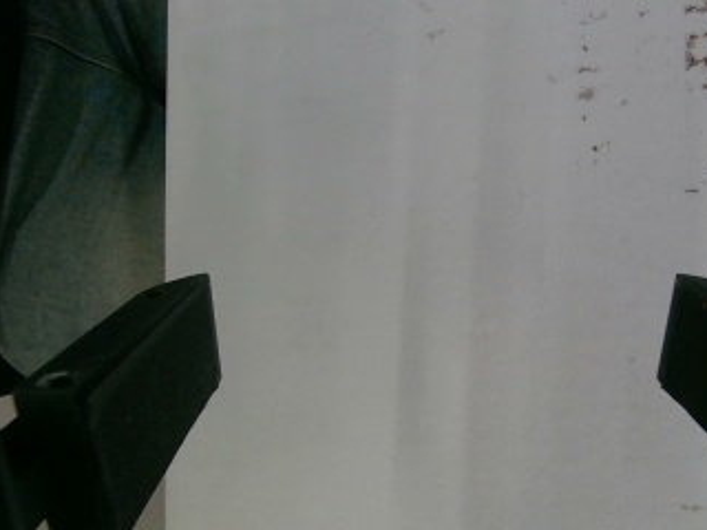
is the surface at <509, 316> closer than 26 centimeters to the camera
Yes
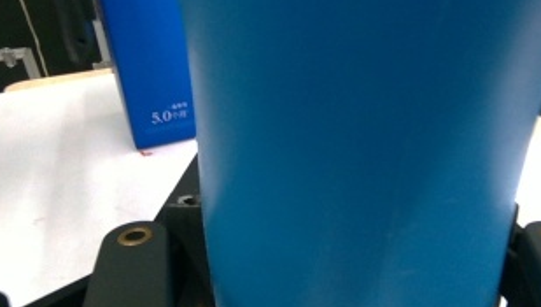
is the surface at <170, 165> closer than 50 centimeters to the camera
Yes
